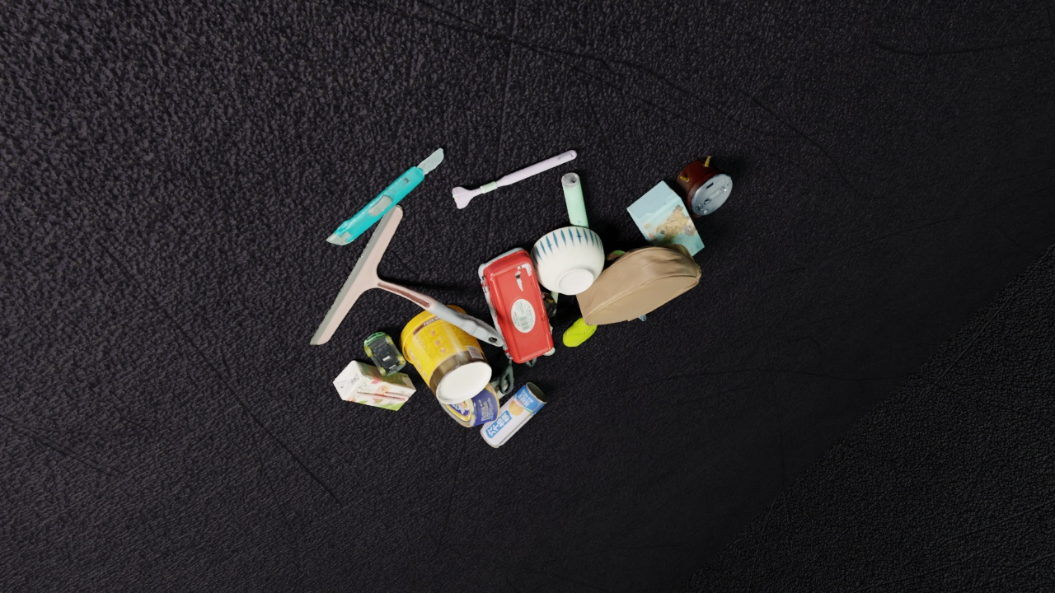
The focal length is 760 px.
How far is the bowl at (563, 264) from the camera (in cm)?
116.6
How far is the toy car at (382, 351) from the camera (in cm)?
113.9
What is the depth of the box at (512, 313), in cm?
118.0
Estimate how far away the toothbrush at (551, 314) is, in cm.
130.6
